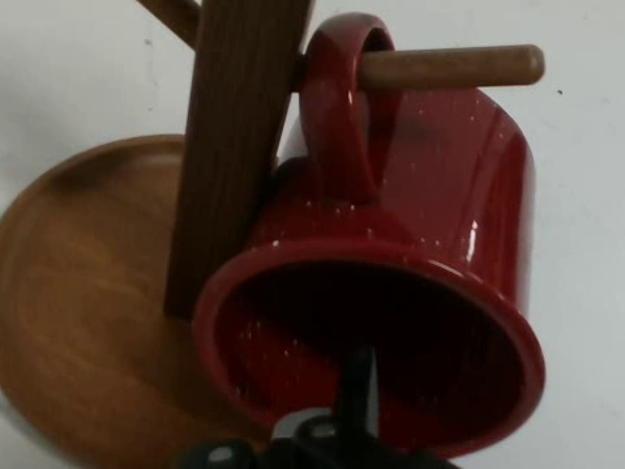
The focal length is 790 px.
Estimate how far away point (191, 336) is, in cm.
28.9
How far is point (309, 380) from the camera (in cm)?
26.0
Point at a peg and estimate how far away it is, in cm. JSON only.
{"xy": [456, 64], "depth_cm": 18.6}
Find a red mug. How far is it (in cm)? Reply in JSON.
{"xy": [429, 231], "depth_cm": 19.9}
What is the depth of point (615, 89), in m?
0.483
